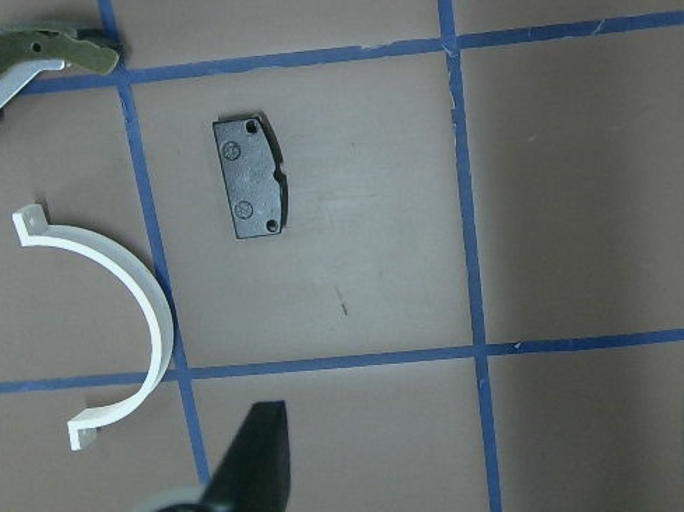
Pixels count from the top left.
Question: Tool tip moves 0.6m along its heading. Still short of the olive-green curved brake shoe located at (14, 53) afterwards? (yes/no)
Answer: No.

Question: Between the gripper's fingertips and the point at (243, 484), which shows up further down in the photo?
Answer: In the photo, the point at (243, 484) appears further down.

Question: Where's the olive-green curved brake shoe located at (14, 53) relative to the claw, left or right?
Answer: Confirmed: left.

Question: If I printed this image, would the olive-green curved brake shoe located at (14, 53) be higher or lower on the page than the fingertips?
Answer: In the image, the olive-green curved brake shoe located at (14, 53) appears higher than the fingertips.

